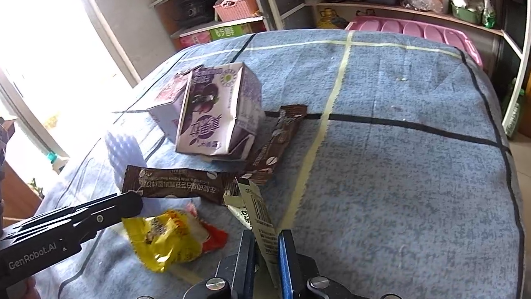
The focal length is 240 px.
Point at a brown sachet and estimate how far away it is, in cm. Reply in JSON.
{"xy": [153, 183], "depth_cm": 16.6}
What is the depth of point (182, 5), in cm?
104.5
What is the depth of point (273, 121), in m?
0.207
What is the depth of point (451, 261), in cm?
9.3
